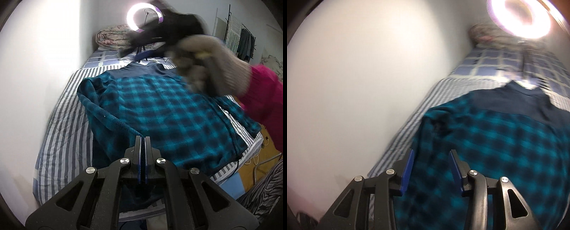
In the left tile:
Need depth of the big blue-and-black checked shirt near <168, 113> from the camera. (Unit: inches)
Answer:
14.5
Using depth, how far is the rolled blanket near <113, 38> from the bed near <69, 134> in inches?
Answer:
47.2
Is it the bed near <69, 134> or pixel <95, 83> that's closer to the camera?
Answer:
bed near <69, 134>
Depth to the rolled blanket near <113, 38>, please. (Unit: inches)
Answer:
39.9
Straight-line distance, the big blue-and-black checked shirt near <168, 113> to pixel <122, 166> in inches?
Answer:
12.4
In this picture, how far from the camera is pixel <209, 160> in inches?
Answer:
9.3
